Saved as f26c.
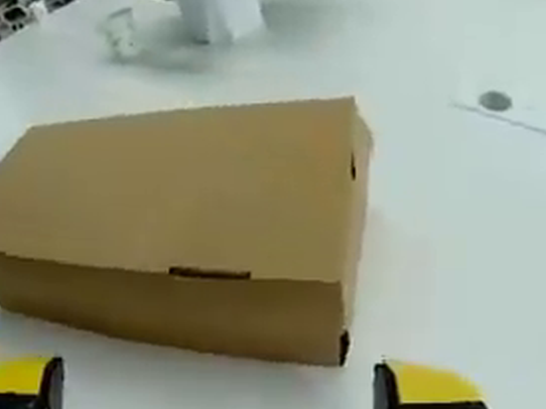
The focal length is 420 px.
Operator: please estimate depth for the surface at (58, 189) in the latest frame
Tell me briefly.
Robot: 26.2 cm.
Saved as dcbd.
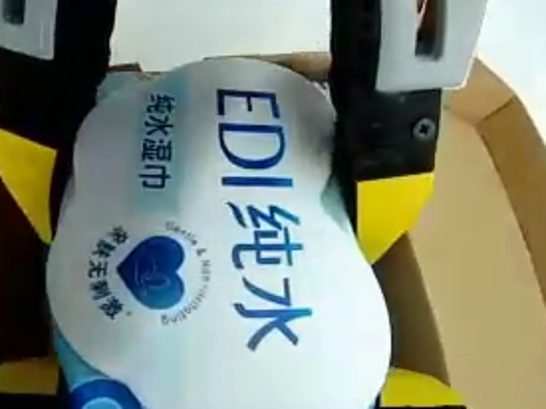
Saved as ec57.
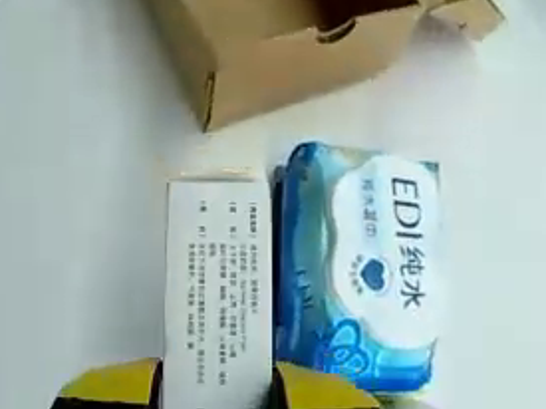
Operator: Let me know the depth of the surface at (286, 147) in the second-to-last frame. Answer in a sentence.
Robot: The depth is 10.7 cm.
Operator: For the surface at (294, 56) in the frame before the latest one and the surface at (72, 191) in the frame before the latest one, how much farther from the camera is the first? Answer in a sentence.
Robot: I'd say 8.9 cm.
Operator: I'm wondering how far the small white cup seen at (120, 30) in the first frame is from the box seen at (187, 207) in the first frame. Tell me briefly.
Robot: Best guess: 58.7 cm.
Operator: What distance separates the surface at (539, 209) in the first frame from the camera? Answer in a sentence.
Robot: The camera is 28.9 cm from the surface at (539, 209) in the first frame.
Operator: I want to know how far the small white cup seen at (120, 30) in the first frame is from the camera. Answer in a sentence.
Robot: It's roughly 66.8 cm from the lens.
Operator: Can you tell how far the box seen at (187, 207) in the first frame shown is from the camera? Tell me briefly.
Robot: 22.5 cm, roughly.
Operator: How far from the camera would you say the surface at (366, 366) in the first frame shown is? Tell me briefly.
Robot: Approximately 23.2 cm.
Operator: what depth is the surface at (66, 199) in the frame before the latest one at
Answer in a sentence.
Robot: Its depth is about 9.3 cm.
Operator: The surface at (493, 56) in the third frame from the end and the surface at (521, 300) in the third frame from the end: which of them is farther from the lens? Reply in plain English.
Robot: Probably the surface at (493, 56) in the third frame from the end.
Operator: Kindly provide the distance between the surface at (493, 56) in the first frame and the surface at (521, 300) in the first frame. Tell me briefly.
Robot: About 37.4 cm, straight-line.
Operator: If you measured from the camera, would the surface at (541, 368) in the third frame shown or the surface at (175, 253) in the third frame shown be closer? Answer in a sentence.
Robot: Pretty sure it's the surface at (175, 253) in the third frame shown.
